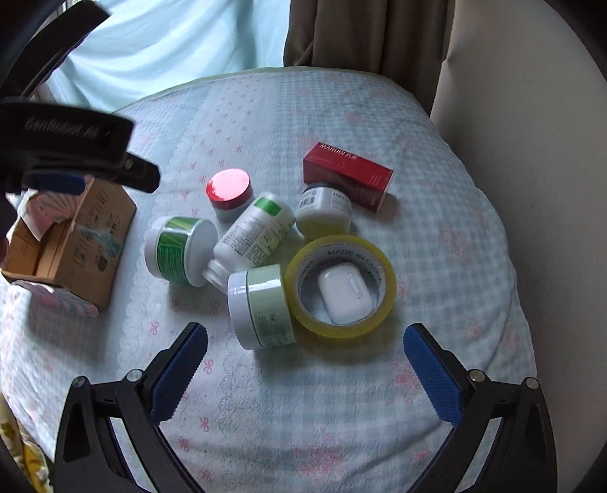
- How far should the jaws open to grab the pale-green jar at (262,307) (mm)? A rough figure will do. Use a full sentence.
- The breadth of the pale-green jar at (262,307) is about 43 millimetres.
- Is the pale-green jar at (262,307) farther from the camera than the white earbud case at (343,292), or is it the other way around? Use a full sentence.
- Between the pale-green jar at (262,307) and the white earbud case at (343,292), the object deeper in the scene is the white earbud case.
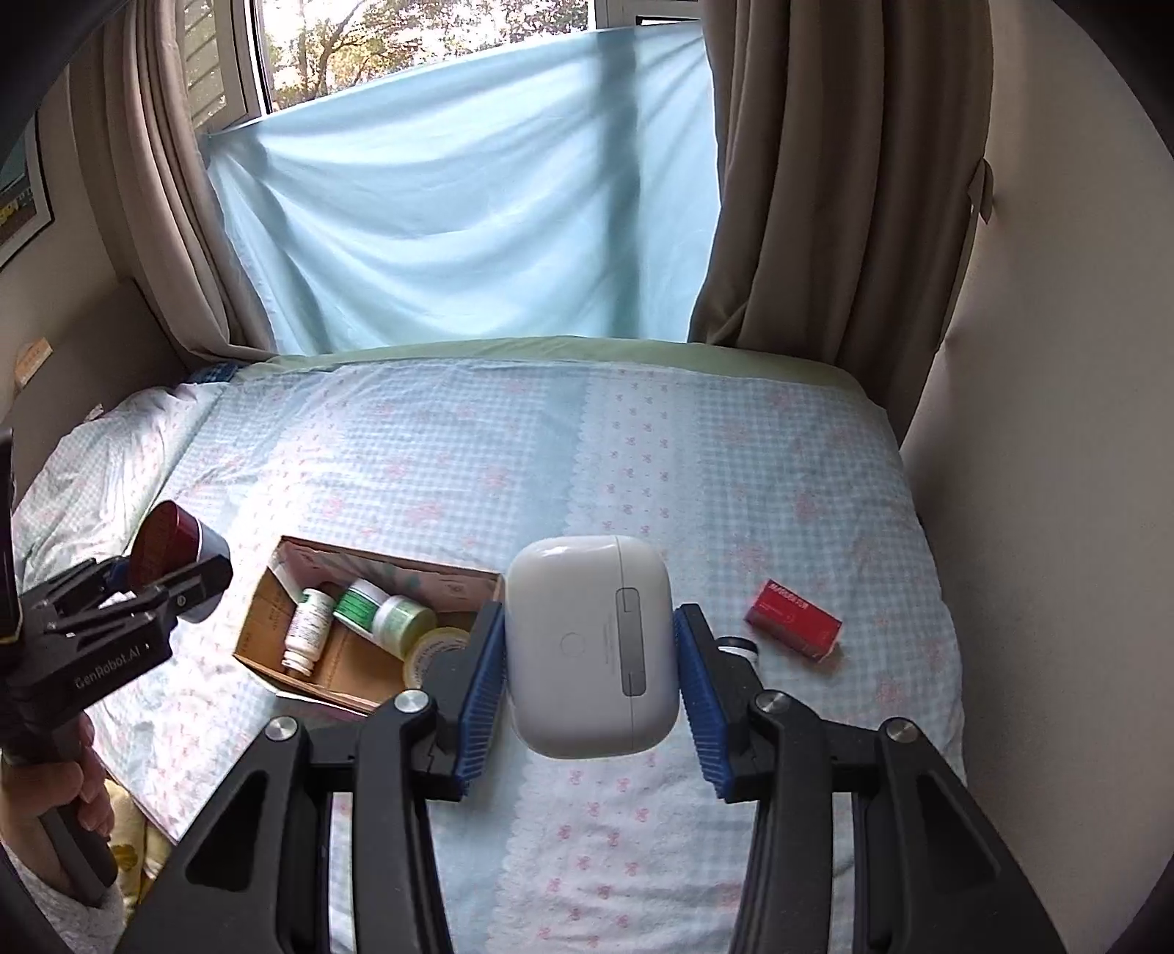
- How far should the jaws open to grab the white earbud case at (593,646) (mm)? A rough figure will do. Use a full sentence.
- The breadth of the white earbud case at (593,646) is about 39 millimetres.
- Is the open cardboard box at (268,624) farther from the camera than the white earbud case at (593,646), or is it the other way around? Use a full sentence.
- Between the open cardboard box at (268,624) and the white earbud case at (593,646), the object deeper in the scene is the open cardboard box.
